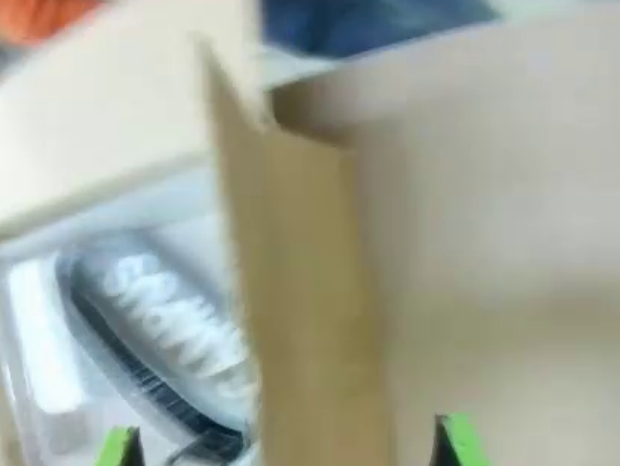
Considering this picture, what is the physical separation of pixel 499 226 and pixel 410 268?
0.064m

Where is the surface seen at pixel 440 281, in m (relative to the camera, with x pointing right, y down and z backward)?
(0.084, 0.030, -0.339)

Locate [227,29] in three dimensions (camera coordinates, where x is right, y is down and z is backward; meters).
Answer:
(-0.046, -0.118, -0.296)

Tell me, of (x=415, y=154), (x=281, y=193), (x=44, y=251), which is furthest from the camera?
(x=44, y=251)

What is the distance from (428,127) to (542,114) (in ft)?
0.242

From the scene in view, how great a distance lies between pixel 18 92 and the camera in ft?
1.324

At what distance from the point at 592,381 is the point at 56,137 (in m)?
0.401

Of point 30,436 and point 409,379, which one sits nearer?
point 409,379

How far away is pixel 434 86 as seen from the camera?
0.336m

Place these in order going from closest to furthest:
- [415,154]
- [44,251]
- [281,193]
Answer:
[281,193] < [415,154] < [44,251]

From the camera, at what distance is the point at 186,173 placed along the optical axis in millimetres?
334

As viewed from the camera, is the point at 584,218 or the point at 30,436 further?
the point at 30,436

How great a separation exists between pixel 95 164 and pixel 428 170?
21.8 cm

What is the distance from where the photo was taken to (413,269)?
0.347 metres

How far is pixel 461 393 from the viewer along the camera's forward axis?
334 millimetres

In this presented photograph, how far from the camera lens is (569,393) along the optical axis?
0.986ft

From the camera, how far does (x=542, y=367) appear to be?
1.014 feet

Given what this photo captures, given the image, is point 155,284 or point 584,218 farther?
point 155,284

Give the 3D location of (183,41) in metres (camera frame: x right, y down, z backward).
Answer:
(-0.075, -0.118, -0.312)

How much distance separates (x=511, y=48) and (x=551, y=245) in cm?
12.3

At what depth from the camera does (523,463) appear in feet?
1.027

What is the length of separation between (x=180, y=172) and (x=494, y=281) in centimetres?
20.7

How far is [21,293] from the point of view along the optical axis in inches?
17.99
